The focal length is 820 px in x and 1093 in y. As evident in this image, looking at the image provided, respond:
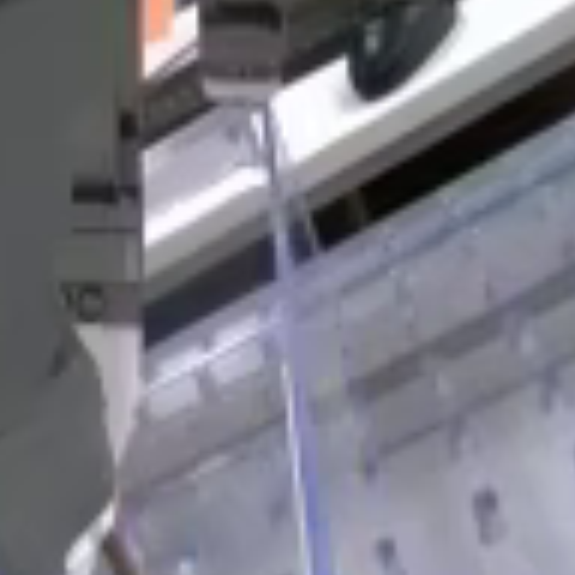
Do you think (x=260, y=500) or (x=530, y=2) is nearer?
(x=260, y=500)

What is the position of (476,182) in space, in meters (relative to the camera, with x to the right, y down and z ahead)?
(0.068, -0.029, 0.307)

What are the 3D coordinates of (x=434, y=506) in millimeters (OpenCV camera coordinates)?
(34, 38, 203)

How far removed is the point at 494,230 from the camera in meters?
0.281

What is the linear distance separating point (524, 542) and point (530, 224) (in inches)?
4.25

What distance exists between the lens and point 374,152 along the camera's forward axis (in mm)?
592

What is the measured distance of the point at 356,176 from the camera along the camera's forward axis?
61.2cm

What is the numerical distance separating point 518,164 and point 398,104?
289 millimetres

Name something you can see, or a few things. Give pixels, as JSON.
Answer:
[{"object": "clear container", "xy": [314, 518]}]

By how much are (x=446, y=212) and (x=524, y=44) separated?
1.029 ft

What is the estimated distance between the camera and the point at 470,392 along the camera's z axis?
0.227 meters

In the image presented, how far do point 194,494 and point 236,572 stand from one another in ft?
0.121

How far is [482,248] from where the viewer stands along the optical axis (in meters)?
0.276

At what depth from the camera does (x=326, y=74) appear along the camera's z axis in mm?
706

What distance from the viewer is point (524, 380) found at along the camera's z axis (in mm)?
222

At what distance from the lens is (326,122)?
24.49 inches
